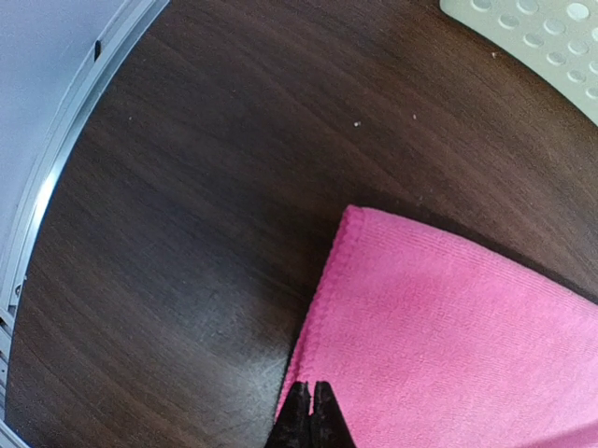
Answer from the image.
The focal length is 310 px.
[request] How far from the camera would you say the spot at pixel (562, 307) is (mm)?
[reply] 126 mm
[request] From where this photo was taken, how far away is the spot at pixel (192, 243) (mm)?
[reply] 126 mm
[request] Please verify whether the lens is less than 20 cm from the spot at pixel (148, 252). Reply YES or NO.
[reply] YES
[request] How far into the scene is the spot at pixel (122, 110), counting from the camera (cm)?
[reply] 12.2 cm
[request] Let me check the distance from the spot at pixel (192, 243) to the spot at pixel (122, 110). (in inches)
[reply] 2.8 in
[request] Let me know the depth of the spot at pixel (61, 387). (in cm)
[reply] 13.0 cm
